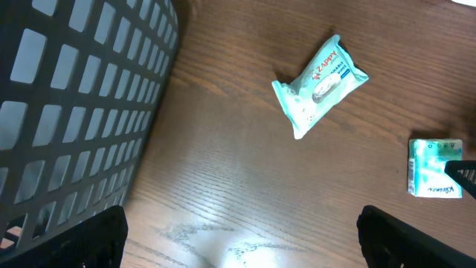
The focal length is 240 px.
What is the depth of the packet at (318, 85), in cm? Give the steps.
Actual size ≈ 10.4 cm
Edge pixels: (284, 112), (351, 60)
Apparent size = √((351 − 284)² + (112 − 60)²) = 85 px
Depth = focal length × actual size ÷ apparent size = 240 × 10.4 ÷ 85 = 29.4 cm
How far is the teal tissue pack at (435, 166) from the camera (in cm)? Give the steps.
Actual size ≈ 7.3 cm
Edge pixels: (435, 139), (435, 196)
Apparent size = 196 − 139 = 57 px
Depth = focal length × actual size ÷ apparent size = 240 × 7.3 ÷ 57 = 30.7 cm
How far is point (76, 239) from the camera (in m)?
0.072
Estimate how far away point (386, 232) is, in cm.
7.4
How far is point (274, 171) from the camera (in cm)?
34.5
